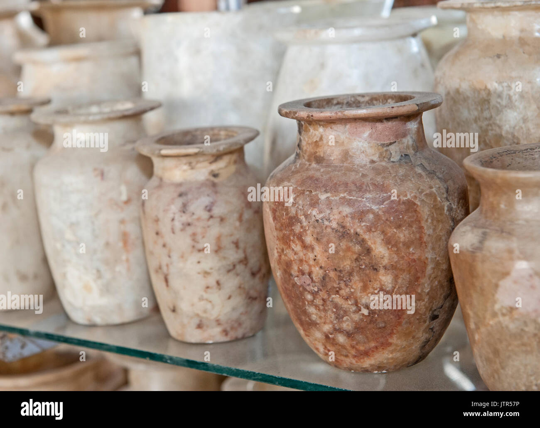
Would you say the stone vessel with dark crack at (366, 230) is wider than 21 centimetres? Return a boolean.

False

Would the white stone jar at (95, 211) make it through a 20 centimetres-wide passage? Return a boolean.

True

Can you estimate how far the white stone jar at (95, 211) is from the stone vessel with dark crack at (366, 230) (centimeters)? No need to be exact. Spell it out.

Twenty-three centimetres

